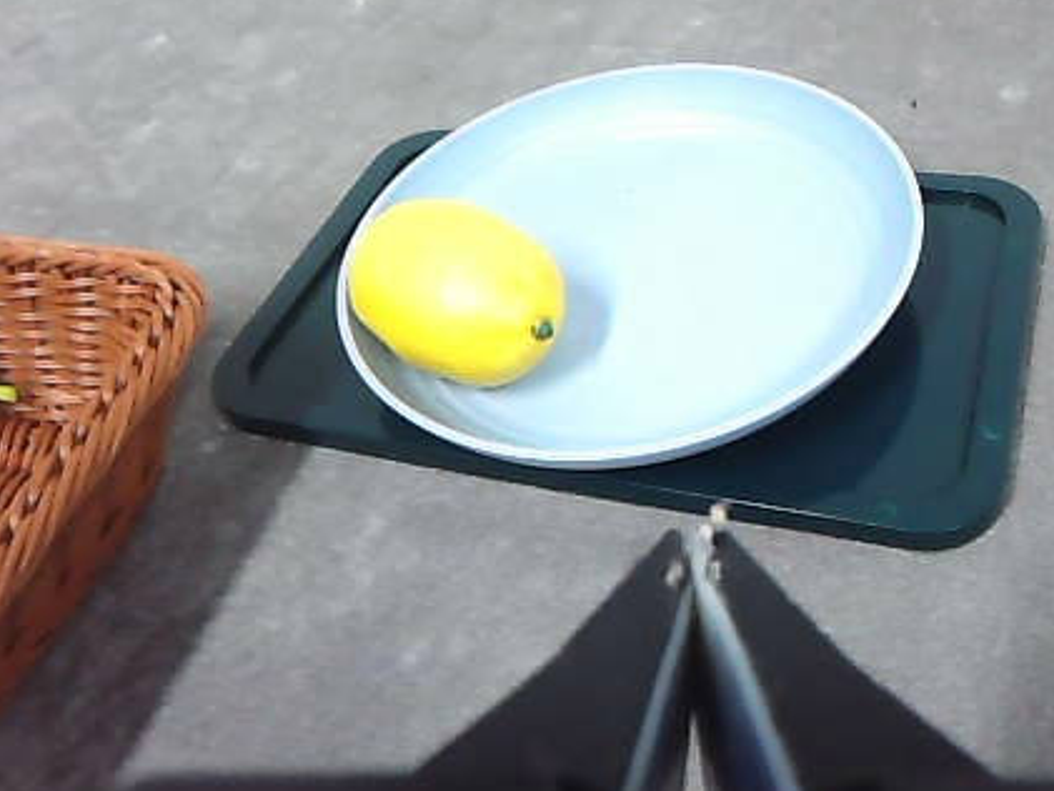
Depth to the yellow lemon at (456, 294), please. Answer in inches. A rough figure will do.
13 in
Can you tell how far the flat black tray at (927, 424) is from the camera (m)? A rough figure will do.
0.35 m
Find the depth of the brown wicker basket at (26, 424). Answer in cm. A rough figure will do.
39 cm
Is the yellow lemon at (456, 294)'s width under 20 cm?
Yep
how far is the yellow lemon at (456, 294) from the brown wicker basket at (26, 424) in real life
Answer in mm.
168 mm
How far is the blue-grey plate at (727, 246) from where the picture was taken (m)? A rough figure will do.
0.40 m
